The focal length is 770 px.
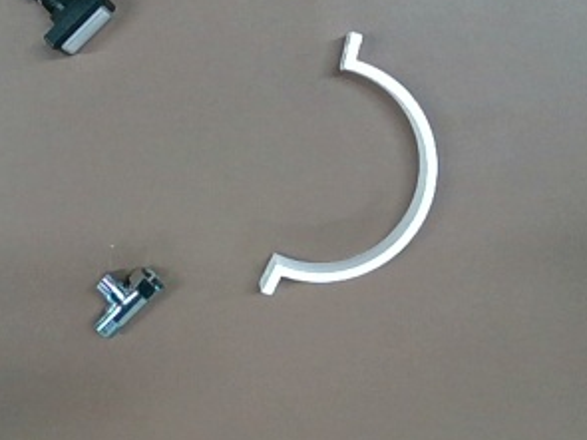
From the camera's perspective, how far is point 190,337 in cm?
58.1

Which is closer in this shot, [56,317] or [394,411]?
[56,317]

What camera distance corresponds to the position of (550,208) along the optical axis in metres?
0.590

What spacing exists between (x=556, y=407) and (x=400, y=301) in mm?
146

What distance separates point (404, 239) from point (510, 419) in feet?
0.557

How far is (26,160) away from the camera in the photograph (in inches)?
21.56

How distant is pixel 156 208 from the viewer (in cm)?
56.2

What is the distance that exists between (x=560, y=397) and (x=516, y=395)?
33 mm

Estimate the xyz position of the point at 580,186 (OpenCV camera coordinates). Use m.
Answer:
(0.205, -0.025, 0.589)

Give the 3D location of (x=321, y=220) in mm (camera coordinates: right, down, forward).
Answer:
(19, 0, 576)

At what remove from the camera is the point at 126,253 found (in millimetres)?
566

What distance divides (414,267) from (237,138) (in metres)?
0.163

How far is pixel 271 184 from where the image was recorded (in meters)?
0.568

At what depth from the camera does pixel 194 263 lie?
57.2 centimetres

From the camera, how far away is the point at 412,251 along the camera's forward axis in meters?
0.586

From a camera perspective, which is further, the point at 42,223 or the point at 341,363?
the point at 341,363

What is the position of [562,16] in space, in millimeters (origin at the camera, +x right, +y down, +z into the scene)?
(187, -143, 568)

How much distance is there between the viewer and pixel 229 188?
0.565m

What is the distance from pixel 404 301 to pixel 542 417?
0.140 metres

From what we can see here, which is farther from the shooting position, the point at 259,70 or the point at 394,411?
the point at 394,411

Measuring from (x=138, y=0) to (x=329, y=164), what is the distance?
0.181 metres
